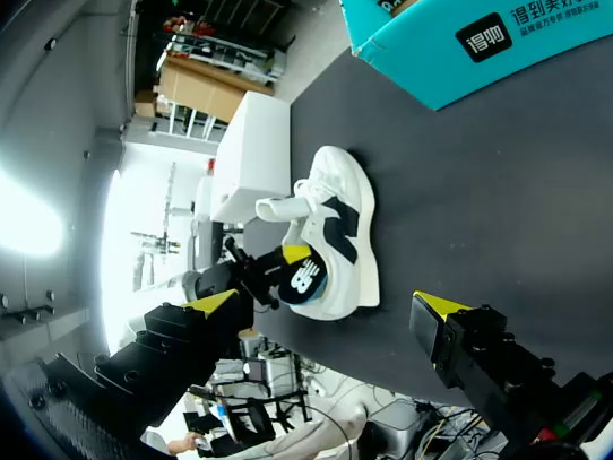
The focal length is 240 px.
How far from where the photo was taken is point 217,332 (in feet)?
0.30

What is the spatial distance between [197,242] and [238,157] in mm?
2073

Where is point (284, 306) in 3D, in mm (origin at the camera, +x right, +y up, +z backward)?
(-60, -201, -603)

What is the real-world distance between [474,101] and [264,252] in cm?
66.3

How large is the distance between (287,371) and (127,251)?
3821 mm

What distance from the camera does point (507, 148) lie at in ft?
0.61

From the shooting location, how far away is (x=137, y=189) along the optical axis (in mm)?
3914

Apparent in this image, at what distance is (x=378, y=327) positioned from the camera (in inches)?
13.36

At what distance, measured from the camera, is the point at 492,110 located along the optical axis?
7.71 inches

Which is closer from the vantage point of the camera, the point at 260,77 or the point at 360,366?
the point at 360,366

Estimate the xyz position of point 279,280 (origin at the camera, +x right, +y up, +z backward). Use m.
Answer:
(-0.041, -0.078, -0.359)

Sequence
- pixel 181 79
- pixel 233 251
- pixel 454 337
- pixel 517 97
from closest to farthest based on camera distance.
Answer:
pixel 454 337 → pixel 517 97 → pixel 233 251 → pixel 181 79

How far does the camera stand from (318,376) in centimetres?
169.4

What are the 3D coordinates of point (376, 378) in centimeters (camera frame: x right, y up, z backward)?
(10.8, -24.9, -33.0)

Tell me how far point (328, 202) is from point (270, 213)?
8.7 centimetres

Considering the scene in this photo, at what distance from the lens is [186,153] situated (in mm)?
4485

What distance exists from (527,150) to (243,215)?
76.0 centimetres

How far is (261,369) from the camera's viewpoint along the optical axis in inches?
71.22

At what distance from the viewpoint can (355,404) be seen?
1.32 metres

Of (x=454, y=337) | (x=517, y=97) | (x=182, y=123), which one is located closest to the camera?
(x=454, y=337)

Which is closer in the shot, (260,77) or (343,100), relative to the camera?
(343,100)

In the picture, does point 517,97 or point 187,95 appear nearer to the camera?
point 517,97

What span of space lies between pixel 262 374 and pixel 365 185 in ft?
6.66
